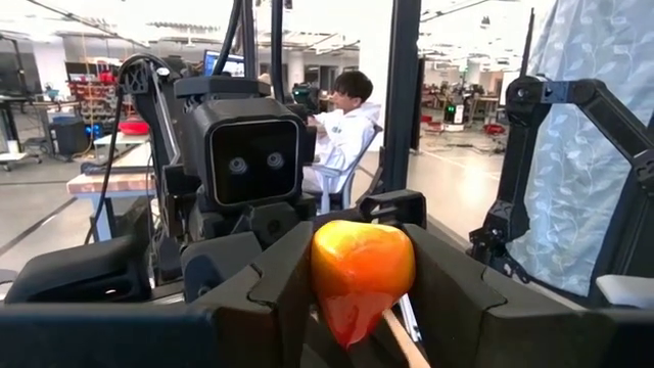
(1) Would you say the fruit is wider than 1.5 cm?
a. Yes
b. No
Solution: a. Yes
